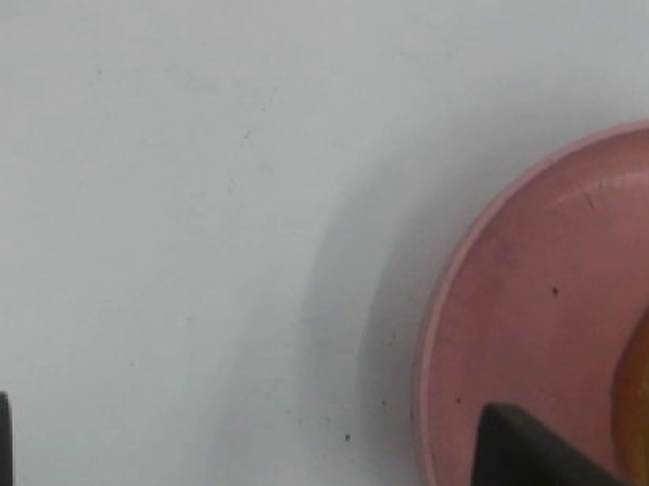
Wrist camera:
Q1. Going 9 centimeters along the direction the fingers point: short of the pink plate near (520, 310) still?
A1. Yes.

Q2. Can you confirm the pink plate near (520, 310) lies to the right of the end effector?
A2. Yes.

